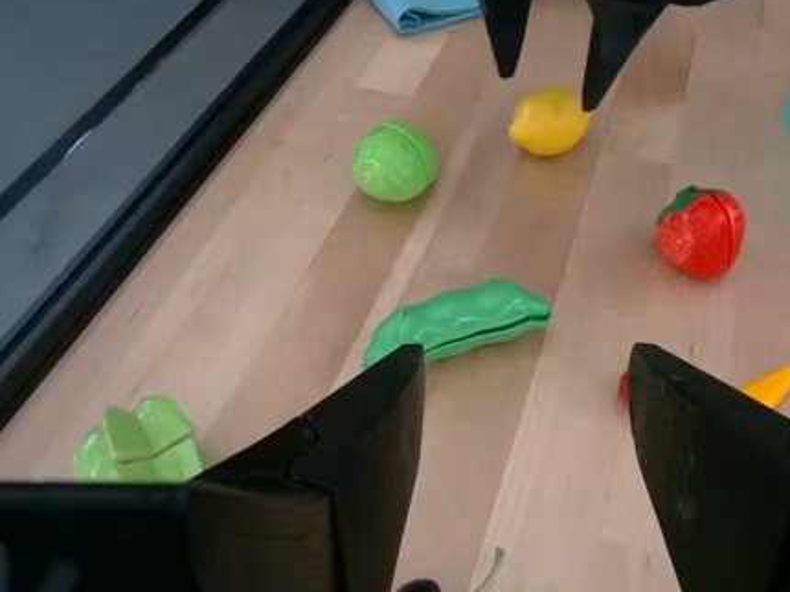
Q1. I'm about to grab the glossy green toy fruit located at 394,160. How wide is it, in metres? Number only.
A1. 0.049

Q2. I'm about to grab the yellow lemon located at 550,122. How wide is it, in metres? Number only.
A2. 0.047

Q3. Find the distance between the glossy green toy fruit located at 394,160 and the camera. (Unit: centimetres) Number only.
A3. 34.6

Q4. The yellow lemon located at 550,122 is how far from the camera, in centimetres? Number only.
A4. 36.5

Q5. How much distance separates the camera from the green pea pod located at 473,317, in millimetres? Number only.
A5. 291

